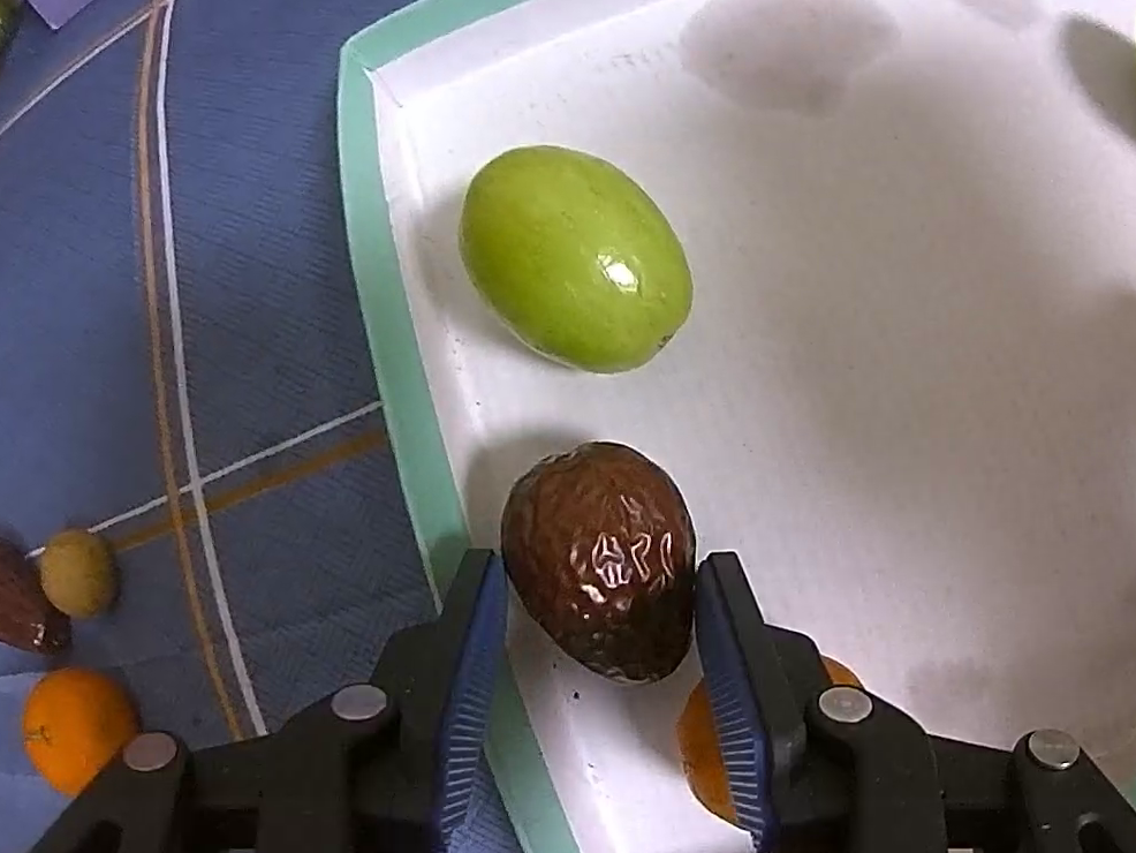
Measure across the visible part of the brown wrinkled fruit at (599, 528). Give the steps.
Actual span ~ 4.1 cm
Edges: (591, 671), (604, 441)
Apparent span = sqrt((604 - 591)**2 + (671 - 441)**2) = 230 px
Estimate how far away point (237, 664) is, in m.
0.158
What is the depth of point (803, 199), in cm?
15.8
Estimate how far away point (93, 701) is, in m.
0.144
